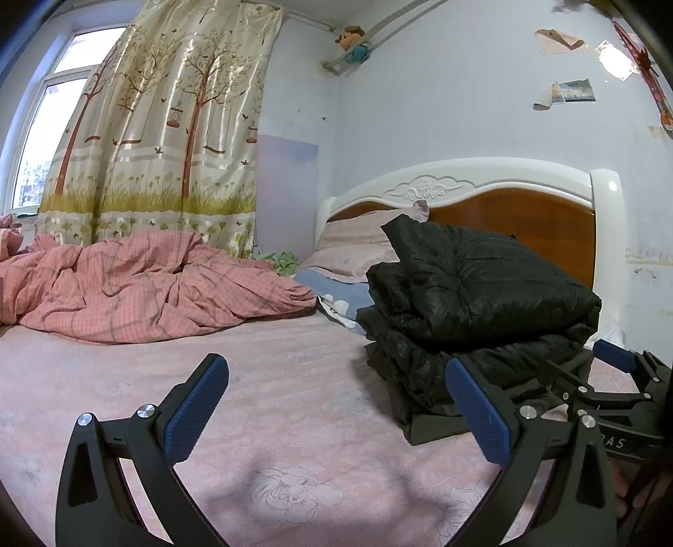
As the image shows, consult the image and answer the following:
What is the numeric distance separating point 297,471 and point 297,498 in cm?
3.1

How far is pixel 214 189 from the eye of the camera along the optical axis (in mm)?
1089

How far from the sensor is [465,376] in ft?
0.296

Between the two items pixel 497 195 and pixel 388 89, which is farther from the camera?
pixel 388 89

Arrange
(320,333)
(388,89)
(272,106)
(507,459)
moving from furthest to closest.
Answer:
(272,106), (388,89), (320,333), (507,459)

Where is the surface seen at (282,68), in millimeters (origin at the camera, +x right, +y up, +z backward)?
(-349, 1404, -1249)

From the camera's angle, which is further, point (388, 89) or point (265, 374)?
point (388, 89)

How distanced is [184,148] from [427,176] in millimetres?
1119

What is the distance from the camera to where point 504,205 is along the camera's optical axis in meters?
0.705

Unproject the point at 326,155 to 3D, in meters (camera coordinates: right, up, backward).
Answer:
(-0.054, 0.818, -1.543)

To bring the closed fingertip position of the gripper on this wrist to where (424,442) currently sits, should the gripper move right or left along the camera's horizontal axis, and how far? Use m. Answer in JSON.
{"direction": "right", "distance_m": 0.087}

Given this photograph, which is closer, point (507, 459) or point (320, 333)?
point (507, 459)

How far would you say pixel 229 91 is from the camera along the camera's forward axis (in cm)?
105.1

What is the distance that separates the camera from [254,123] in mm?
1203

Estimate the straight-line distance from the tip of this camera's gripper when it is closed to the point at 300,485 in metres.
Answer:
0.128

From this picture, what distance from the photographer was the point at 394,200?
1.094m

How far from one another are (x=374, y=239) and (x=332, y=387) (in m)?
0.735

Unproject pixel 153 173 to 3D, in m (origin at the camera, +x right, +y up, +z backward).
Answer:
(-0.791, 0.470, -0.848)

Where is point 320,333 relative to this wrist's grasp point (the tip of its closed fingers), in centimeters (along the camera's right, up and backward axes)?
(-2.9, -7.4, -39.2)

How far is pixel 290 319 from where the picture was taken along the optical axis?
60.1cm

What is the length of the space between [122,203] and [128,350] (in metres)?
0.869

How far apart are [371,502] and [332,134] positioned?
1.802 metres

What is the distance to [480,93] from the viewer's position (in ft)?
2.373

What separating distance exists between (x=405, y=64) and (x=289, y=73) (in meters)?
0.774

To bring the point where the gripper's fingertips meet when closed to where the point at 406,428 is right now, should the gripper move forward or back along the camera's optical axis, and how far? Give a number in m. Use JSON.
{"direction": "forward", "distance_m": 0.094}

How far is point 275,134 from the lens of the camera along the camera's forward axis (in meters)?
1.324

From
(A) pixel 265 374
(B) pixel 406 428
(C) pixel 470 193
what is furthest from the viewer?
(C) pixel 470 193
